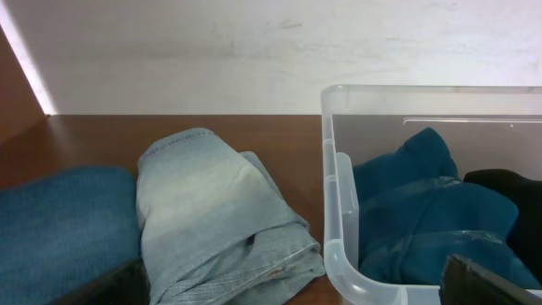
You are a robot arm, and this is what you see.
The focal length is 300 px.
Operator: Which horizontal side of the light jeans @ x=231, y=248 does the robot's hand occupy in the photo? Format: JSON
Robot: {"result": "right"}
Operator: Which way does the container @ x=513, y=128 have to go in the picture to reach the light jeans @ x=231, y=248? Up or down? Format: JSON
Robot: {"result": "down"}
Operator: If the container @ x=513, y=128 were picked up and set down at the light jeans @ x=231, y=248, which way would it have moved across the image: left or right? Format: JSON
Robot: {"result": "left"}
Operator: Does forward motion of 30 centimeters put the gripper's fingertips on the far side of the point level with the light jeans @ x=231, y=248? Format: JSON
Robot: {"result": true}
